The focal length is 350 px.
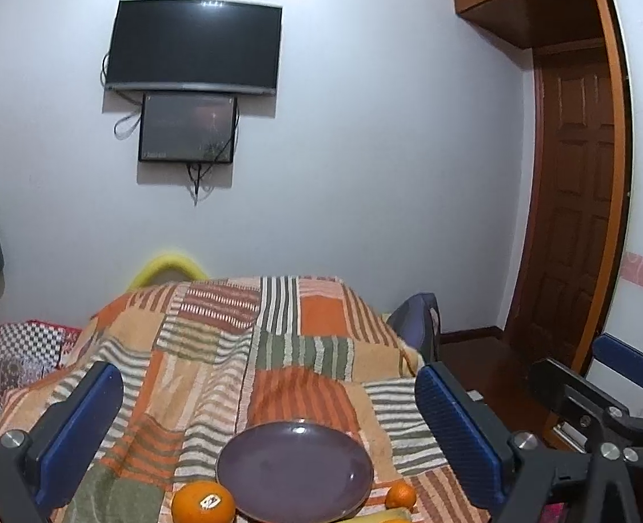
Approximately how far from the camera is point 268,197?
1.514 meters

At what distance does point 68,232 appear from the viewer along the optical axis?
1.230m

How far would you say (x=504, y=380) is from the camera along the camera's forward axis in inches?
69.26

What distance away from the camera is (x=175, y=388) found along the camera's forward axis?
1.641 ft

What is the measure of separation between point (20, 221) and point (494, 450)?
1.737 m

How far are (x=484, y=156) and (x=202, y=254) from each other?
166.8 cm

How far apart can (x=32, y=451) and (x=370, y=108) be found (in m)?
1.727

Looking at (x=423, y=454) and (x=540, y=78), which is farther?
(x=540, y=78)

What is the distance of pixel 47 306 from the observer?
1.259 meters

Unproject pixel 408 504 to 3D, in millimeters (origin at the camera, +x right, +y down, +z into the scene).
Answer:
(111, 273, 323)

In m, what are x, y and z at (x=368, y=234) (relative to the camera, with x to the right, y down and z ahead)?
(0.236, -0.131, 1.730)

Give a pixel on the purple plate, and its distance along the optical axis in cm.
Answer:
[295, 473], 38.4 cm

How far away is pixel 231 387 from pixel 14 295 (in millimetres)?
1448

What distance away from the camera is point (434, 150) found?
5.718ft

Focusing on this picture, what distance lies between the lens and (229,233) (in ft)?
4.898

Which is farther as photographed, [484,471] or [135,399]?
[135,399]

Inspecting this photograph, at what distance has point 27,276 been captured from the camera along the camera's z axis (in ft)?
3.908

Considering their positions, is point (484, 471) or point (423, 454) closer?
point (484, 471)
